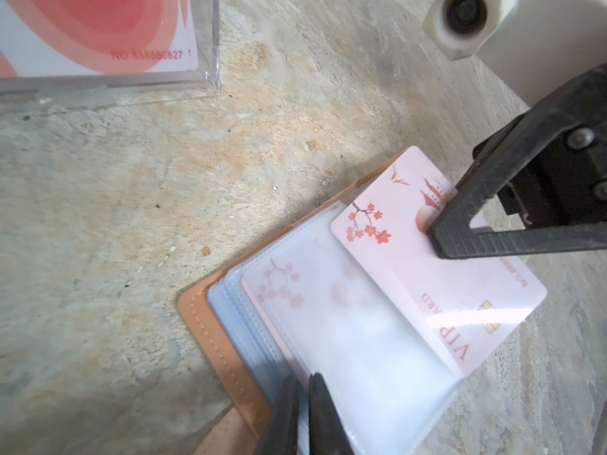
What is the depth value of point (308, 178)? (Unit: millimeters) 134
Depth reading at point (408, 378)? (Unit: millimeters) 100
how far away is point (208, 294) from the camera in this shot
(Unit: millimeters) 90
For this image, determine the depth of point (237, 408). (Unit: millimeters) 83
Distance of point (237, 408) relative to point (384, 316)? (Unit: millimeters) 64
Looking at this photo, what's the depth of point (38, 19)? (Unit: millimeters) 86
